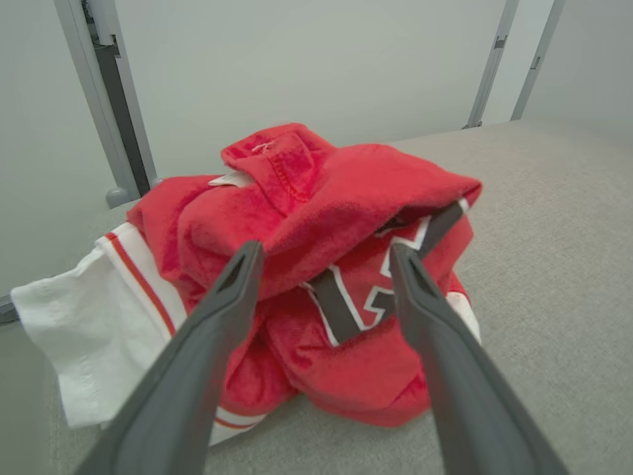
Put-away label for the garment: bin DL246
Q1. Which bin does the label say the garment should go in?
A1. The label says it should go in bin DL246.

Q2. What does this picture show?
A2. A crumpled red and white garment with dark grey and striped trim lies on a light grey surface in front of pale panels, with two dark gripper fingers in the foreground.

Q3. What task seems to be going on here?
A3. A gripper seems to be about to pick up or handle a crumpled piece of clothing.

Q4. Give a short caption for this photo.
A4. Gripper above a crumpled red garment

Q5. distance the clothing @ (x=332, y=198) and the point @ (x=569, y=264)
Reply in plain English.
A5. Measured in 3D, the distance from the clothing @ (x=332, y=198) to the point @ (x=569, y=264) is 31.4 centimeters.

